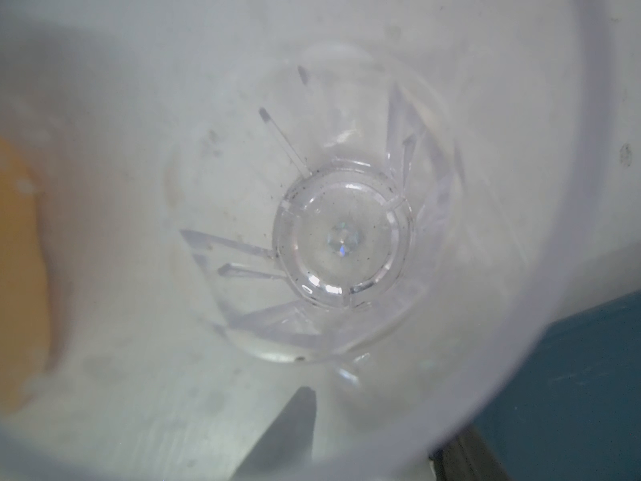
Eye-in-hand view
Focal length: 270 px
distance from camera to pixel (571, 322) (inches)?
I'd estimate 3.8 in.
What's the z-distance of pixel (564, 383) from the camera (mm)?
It's 92 mm away.
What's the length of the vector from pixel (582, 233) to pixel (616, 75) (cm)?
Straight line: 7.2 cm.
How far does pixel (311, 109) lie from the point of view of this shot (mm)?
134 mm.
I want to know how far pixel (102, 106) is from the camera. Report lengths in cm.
About 15.4 cm.
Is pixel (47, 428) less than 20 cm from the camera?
yes
